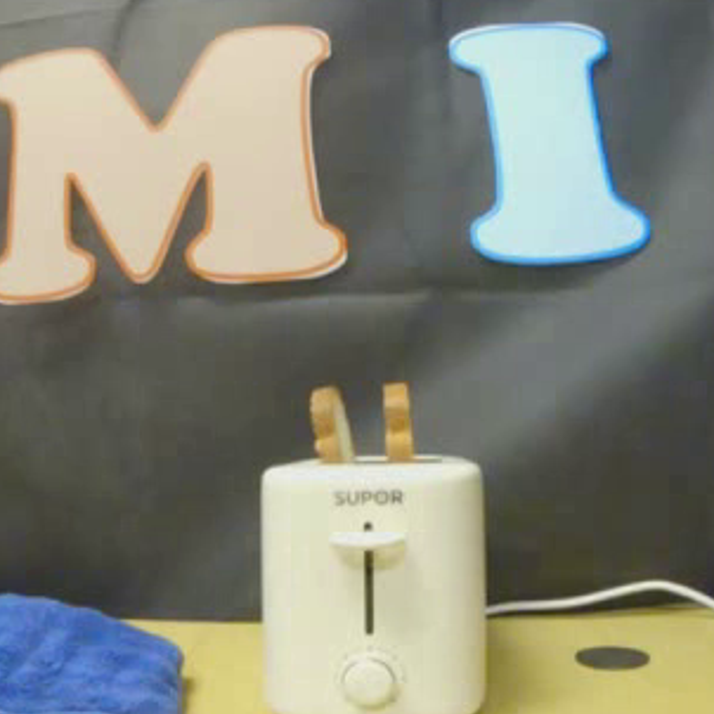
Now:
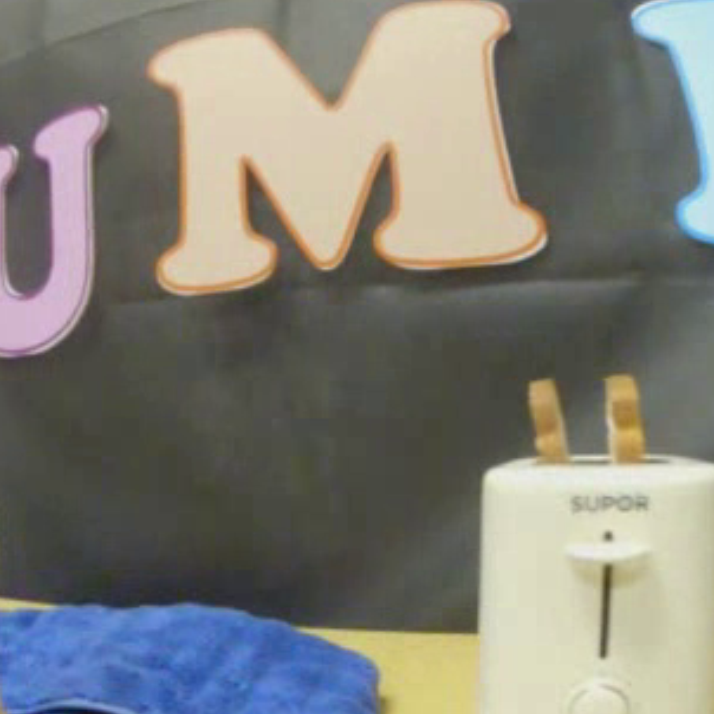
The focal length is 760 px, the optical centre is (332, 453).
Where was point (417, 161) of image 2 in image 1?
[230, 181]
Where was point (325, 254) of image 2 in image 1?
[139, 267]
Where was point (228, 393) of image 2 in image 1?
[44, 398]
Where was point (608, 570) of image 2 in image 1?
[369, 556]
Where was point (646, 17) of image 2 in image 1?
[462, 45]
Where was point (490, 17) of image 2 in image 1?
[313, 44]
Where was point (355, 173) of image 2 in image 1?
[173, 191]
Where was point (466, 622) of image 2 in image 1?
[254, 607]
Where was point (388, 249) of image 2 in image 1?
[199, 264]
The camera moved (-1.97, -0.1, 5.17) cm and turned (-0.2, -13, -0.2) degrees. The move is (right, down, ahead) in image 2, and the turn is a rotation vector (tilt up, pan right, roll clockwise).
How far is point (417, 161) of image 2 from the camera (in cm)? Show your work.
Match in image 1: (230, 181)
Lens distortion: too large to triangulate
Depth ≈ 65.5 cm
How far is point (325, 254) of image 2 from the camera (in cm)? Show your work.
Match in image 1: (139, 267)
Lens distortion: too large to triangulate
Depth ≈ 68.5 cm
